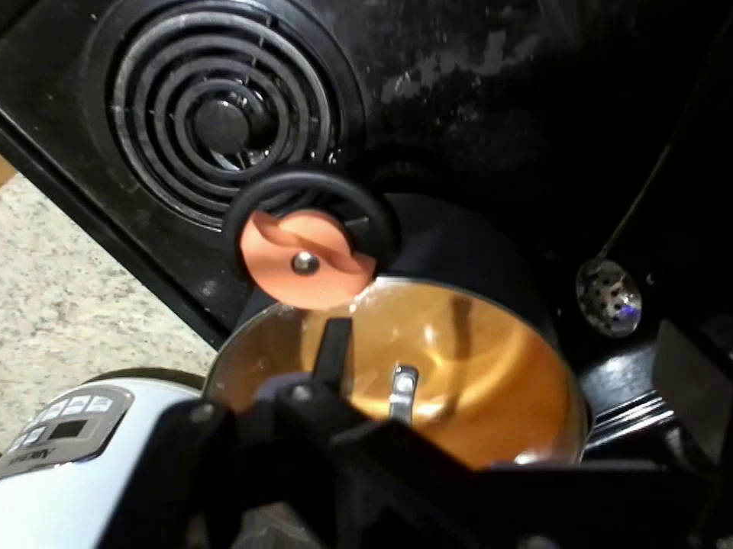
depth diff the point at [649, 371] - the pot at [462, 244] ... 13.9 centimetres.
the stove at [469, 100] or the point at [330, 380] farther away ... The stove at [469, 100].
the point at [55, 45] depth ... 37.4 centimetres.
depth of the coil plate at [221, 126] ... 38.5 centimetres.
depth order the point at [34, 118] vs the point at [18, 335] - farther ... The point at [18, 335].
